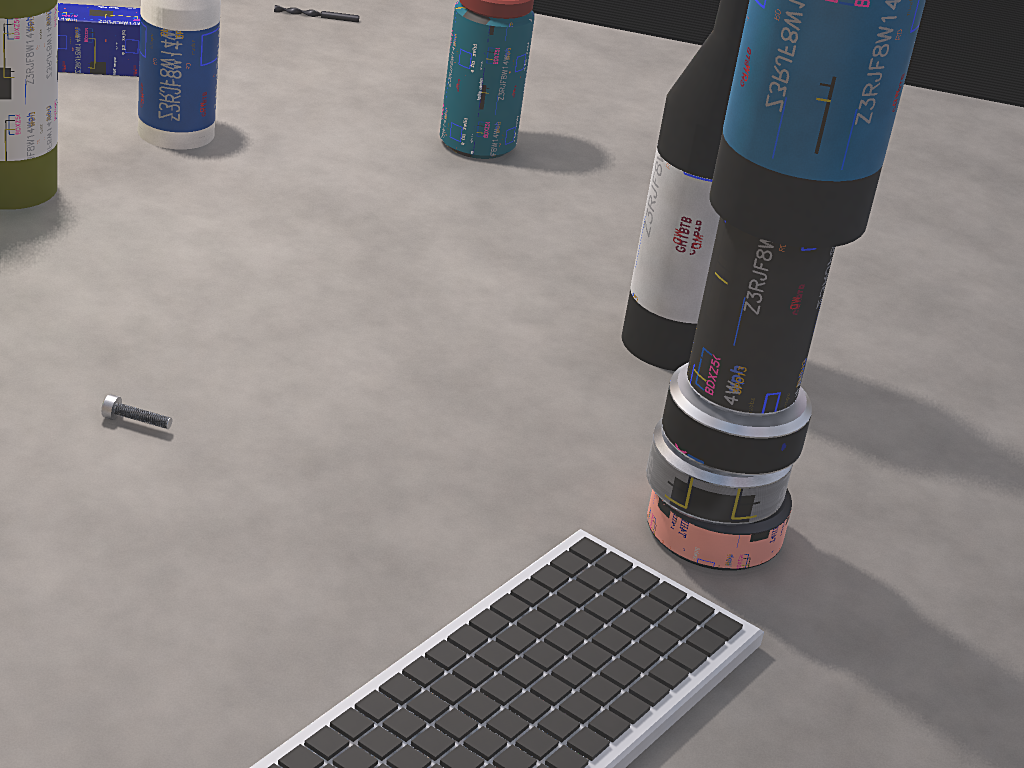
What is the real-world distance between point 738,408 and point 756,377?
0.023 meters

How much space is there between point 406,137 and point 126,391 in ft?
1.496

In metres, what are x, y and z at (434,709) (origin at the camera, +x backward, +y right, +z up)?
(-0.971, -0.040, -0.168)

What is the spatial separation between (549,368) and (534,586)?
0.264 m

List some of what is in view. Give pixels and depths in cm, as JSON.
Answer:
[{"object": "can", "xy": [756, 322], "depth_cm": 104.5}]

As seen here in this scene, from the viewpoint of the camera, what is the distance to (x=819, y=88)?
0.953 m

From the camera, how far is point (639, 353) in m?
1.323

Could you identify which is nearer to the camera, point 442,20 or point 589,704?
point 589,704

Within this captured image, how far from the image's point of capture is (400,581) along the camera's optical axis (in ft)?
3.551

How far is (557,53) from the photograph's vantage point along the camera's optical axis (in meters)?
1.777

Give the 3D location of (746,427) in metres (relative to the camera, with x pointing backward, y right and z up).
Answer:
(-1.073, 0.134, -0.025)

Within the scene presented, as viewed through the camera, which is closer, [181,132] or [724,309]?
[724,309]

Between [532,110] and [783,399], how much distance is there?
0.647 m

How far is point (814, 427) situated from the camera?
1279 mm

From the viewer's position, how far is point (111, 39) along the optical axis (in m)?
1.589

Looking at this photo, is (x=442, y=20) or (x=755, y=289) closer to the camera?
(x=755, y=289)

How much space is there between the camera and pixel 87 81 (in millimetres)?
1591

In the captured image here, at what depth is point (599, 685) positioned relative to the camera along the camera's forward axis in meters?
1.003
